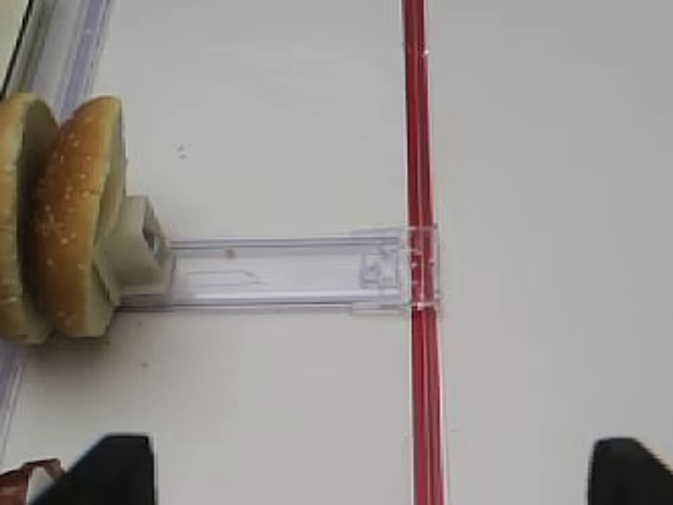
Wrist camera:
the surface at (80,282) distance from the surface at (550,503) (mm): 181
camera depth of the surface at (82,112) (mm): 367
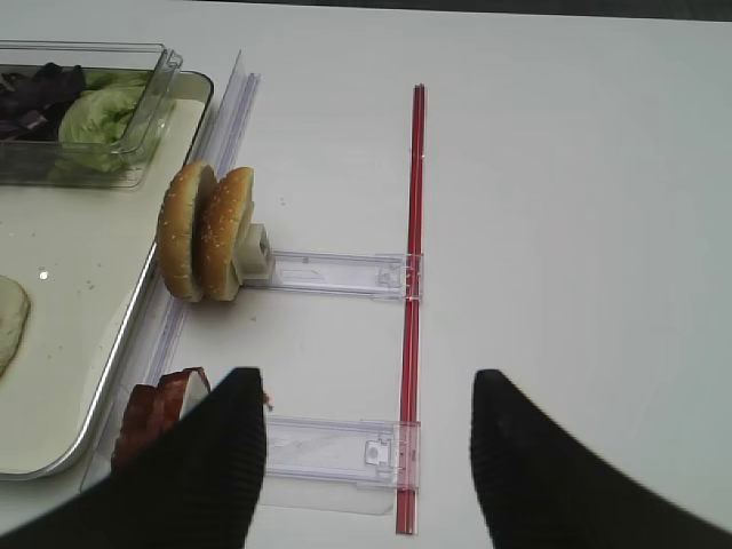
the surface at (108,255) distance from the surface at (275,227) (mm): 124
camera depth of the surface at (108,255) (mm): 419
